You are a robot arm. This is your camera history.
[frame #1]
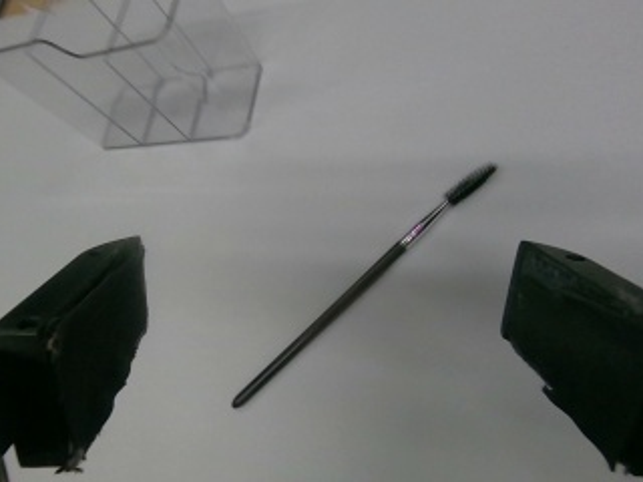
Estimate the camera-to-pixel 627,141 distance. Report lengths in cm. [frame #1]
The camera is 20.2 cm from pixel 627,141.

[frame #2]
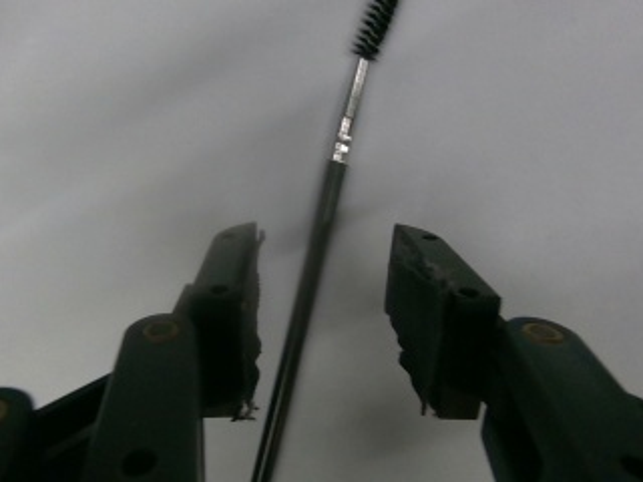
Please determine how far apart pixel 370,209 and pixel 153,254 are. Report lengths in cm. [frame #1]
I get 13.6 cm.

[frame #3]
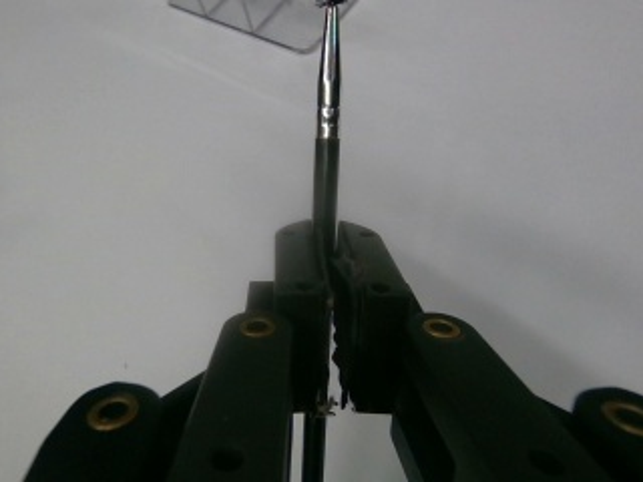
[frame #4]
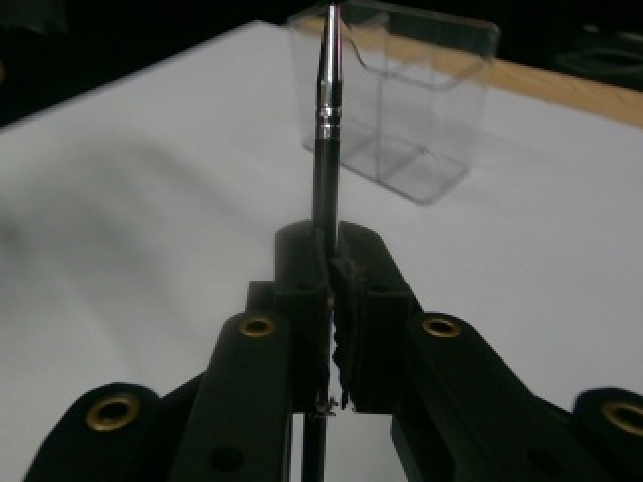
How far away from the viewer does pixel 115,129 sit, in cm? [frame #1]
About 28.2 cm from the camera.

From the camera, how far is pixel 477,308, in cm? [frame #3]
It's about 18.6 cm away.

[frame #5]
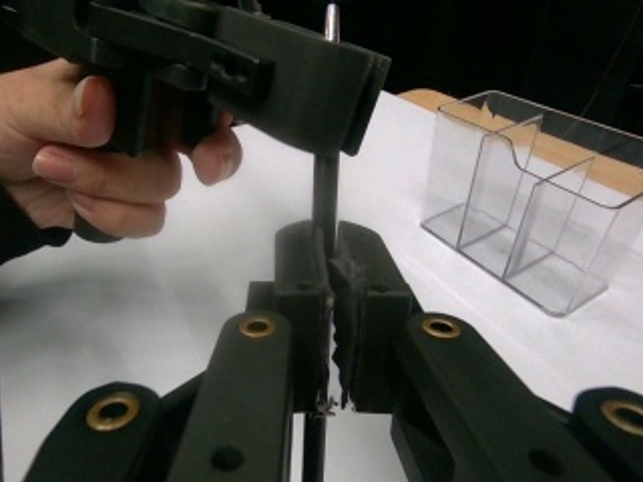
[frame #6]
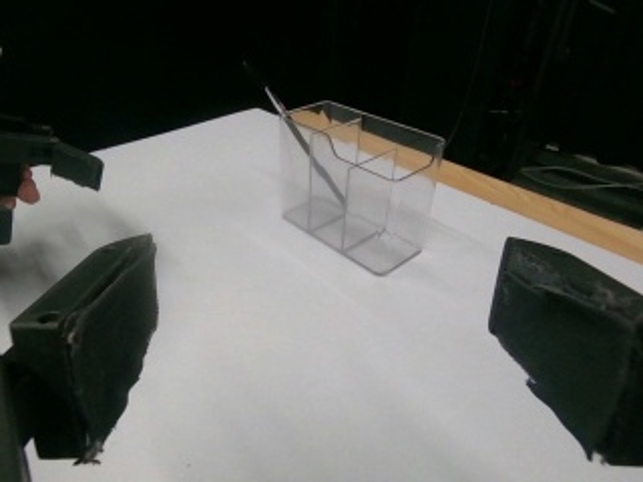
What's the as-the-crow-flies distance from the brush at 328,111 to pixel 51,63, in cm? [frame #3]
Roughly 29.6 cm.

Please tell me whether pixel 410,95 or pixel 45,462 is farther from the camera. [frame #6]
I'd go with pixel 410,95.

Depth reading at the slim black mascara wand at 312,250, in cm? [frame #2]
13.0 cm or so.

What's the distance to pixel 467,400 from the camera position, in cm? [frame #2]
I'd say 8.0 cm.

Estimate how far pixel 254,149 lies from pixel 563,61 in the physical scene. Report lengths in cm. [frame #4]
The distance is about 184.6 cm.

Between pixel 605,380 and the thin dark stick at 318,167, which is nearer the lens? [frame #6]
Looks like pixel 605,380.

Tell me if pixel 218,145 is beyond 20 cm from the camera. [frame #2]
No.

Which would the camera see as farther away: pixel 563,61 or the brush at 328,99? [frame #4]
Probably pixel 563,61.

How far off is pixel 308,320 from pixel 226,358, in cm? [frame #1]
I get 4.9 cm.

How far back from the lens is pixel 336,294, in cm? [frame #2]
That's 13.1 cm.

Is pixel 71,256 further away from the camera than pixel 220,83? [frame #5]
Yes.

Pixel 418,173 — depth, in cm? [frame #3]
About 21.6 cm from the camera.

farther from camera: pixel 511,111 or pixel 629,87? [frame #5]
The more distant is pixel 629,87.

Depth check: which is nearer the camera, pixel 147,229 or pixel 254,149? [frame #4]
Pixel 147,229 is in front.

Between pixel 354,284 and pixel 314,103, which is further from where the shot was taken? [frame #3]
The farther one is pixel 314,103.

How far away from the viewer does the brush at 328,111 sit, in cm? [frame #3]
Roughly 8.3 cm.

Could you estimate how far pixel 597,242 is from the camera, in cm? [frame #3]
About 19.2 cm.

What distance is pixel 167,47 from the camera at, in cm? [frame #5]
About 10.2 cm.

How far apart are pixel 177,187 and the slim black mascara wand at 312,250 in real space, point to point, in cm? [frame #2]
4.7 cm or so.

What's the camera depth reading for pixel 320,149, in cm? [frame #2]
That's 12.9 cm.

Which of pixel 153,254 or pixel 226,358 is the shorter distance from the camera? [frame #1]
It's pixel 226,358.

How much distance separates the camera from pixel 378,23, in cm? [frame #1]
Maybe 27.0 cm.

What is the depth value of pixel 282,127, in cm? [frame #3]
Pixel 282,127 sits about 23.8 cm away.

